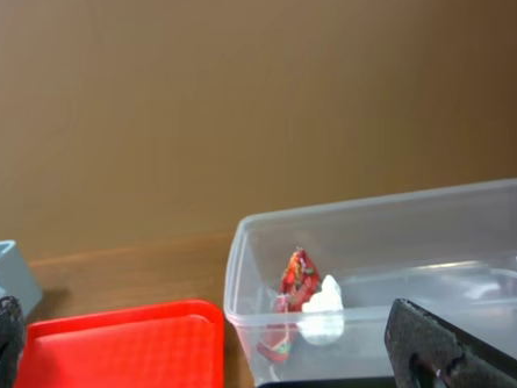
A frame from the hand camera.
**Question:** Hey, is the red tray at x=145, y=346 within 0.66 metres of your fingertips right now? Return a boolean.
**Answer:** True

